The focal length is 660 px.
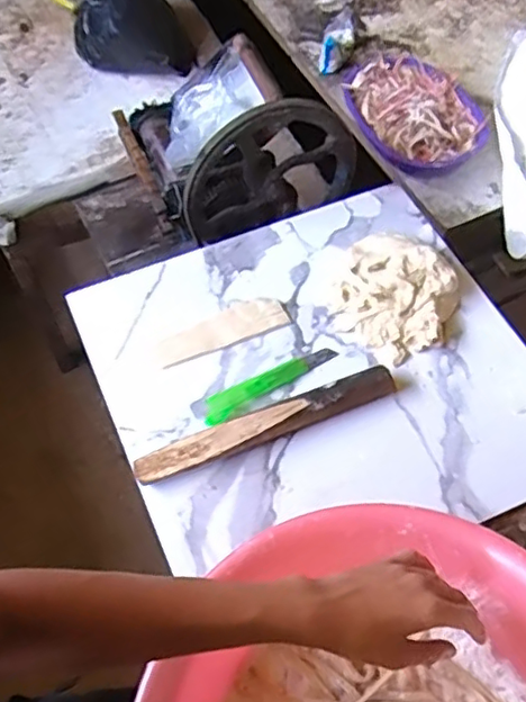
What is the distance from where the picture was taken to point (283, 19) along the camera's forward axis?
5.224 ft

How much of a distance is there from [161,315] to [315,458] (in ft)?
0.908

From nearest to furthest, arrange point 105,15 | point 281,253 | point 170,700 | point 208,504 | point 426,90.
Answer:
point 170,700
point 208,504
point 281,253
point 426,90
point 105,15

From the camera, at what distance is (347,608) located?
464mm

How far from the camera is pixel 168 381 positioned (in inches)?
31.57

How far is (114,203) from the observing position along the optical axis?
1.283 meters

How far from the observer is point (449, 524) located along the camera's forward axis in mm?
578

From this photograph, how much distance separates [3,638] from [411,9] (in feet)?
5.317

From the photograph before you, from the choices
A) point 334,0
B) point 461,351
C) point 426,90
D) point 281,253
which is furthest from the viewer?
point 334,0

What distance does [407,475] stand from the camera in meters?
0.721

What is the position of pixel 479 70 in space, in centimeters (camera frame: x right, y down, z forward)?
(47.2, -60.2, 152.0)

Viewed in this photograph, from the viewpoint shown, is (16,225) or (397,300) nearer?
(397,300)

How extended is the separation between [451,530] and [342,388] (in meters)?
0.226

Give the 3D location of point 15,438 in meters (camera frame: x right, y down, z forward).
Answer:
(-0.644, 0.230, 1.714)

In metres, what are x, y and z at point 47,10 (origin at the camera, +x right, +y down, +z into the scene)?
(-0.536, -0.836, 1.783)

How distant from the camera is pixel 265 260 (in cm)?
91.5

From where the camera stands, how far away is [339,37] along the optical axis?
4.891 feet

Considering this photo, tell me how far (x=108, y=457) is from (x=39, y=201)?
633mm

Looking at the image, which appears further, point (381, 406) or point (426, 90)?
point (426, 90)

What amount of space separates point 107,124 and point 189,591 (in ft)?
3.945

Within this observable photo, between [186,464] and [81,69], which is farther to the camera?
[81,69]

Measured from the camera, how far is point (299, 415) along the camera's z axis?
2.413 feet

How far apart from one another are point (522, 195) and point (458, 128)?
175mm
